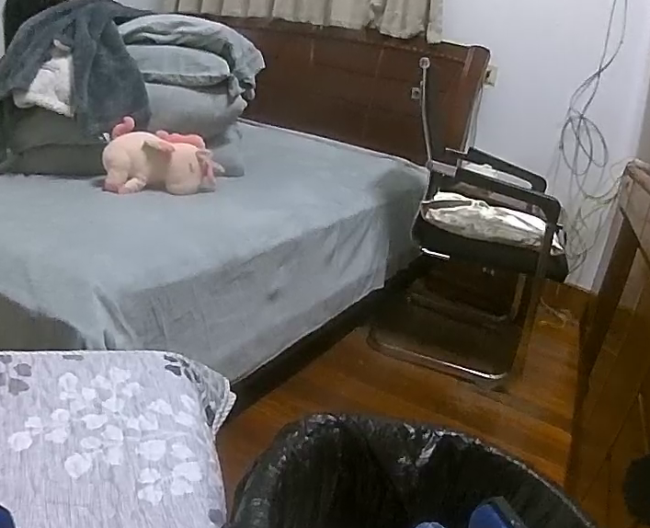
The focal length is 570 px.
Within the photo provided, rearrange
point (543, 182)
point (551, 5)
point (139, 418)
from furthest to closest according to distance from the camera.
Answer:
point (551, 5), point (543, 182), point (139, 418)

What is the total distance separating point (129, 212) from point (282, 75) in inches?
69.73

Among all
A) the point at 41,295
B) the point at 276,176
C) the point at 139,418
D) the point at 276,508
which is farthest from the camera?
the point at 276,176

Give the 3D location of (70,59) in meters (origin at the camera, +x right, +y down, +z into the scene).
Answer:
(-0.690, -0.602, 1.406)

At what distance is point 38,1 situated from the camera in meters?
2.433

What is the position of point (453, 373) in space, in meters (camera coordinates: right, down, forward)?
(0.416, 0.339, 1.747)

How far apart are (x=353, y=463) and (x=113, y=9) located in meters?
1.570

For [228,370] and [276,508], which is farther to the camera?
[228,370]

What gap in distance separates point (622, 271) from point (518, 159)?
0.883m

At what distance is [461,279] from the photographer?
2282 millimetres

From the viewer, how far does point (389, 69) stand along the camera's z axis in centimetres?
253.0

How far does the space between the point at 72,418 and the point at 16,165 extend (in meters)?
1.309

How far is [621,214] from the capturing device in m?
2.105

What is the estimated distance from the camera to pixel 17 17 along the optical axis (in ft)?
8.027

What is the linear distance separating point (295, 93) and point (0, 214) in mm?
1904

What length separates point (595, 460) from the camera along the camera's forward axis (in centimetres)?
110.9

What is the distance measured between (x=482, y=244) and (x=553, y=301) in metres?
1.098

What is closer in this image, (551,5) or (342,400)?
(342,400)

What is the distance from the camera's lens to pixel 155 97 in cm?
152.4

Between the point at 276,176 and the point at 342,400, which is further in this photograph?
the point at 276,176

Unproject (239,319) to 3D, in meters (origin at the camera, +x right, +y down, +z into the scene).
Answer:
(-0.180, 0.117, 1.174)

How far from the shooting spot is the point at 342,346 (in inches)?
70.53

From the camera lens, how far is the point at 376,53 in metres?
2.542
